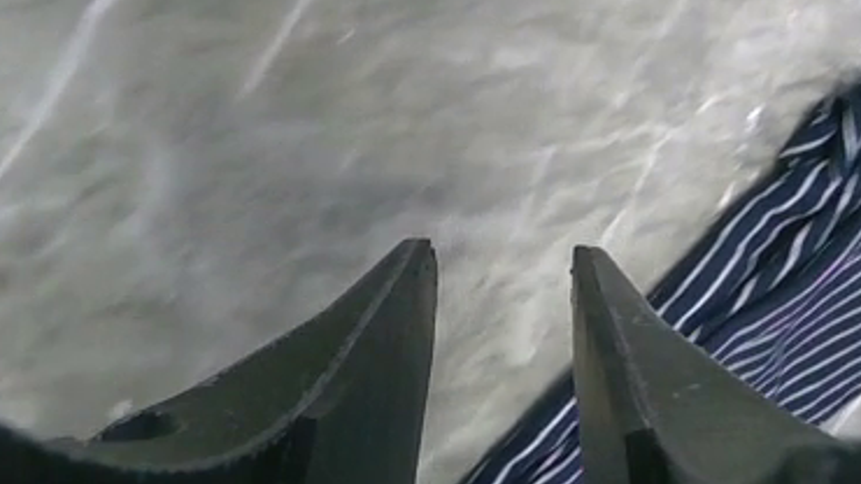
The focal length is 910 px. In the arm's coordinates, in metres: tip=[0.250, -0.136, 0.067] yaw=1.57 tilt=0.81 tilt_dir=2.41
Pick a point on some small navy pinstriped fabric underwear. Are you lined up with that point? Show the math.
Small navy pinstriped fabric underwear: pixel (813, 282)
Spot straight below the gripper: (356, 166)
Error right in the image ≈ 0.133 m
Error up in the image ≈ -0.056 m
Image right, in the arm's axes = (cos(yaw), sin(yaw)) = (cos(1.57), sin(1.57)) = (0.001, 1.000)
Image up, in the arm's axes = (-sin(yaw), cos(yaw)) = (-1.000, 0.001)
Move = error right × image right + error up × image up = 0.133 × (0.001, 1.000) + (-0.056) × (-1.000, 0.001) = (0.056, 0.133) m
Target = tip + move = (0.250, -0.136) + (0.056, 0.133) = (0.306, -0.003) m
Length of the move = √(0.056² + 0.133²) = 0.144 m
Lined up (within 0.02 m)? 0.144 ≥ 0.02, so no
